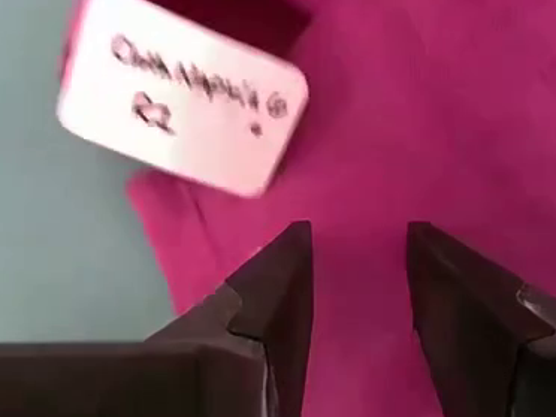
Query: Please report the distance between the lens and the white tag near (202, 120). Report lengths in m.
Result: about 0.107 m
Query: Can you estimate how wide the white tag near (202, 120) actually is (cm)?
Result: about 3.2 cm
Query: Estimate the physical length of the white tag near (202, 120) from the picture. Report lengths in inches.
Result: about 1.9 in
